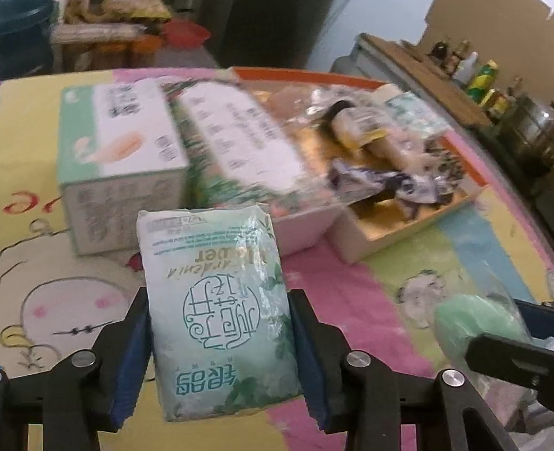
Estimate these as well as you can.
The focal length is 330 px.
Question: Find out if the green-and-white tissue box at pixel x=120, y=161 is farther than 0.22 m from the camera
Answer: no

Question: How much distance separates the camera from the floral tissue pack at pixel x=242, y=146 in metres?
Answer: 0.192 m

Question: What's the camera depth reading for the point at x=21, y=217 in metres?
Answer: 0.166 m

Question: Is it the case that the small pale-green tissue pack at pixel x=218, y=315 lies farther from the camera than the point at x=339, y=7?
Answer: no

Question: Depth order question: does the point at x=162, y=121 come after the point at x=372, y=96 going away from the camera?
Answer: no

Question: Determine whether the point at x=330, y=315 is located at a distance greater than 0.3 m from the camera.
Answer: no

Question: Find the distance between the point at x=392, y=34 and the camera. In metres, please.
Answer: 1.575 m

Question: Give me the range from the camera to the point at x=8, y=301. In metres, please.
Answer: 0.135 m

